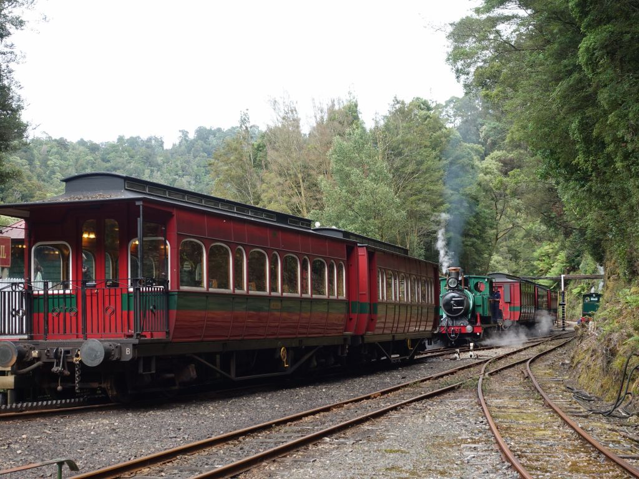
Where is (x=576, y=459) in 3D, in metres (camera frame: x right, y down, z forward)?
(2.73, 2.33, 7.70)

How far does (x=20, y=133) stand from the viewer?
27.7 metres

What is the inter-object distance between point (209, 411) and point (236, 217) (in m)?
3.47

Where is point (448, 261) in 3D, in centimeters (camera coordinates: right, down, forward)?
(760, 131, 4278)

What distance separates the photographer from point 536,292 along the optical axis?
4153cm

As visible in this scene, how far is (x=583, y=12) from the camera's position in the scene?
1258cm

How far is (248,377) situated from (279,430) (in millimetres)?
4487

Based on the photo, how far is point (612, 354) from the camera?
44.0ft

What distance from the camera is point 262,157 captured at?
177ft

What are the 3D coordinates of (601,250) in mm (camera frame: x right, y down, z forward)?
(13702, 530, 35188)

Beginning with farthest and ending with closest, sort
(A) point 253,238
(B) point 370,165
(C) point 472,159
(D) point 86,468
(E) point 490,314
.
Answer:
(C) point 472,159 > (B) point 370,165 > (E) point 490,314 > (A) point 253,238 > (D) point 86,468

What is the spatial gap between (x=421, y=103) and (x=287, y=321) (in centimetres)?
4642

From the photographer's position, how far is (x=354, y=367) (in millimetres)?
20328

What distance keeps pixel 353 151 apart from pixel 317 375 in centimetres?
2180

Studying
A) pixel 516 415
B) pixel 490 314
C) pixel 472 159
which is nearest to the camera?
pixel 516 415

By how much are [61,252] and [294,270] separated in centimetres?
477

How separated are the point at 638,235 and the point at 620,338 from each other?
2.71 metres

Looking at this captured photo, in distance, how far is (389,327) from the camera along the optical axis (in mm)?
19609

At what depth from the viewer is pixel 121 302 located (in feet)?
36.8

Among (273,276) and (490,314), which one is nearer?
(273,276)

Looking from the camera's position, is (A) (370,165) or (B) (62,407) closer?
(B) (62,407)

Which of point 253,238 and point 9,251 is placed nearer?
point 253,238

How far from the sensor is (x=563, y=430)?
952cm
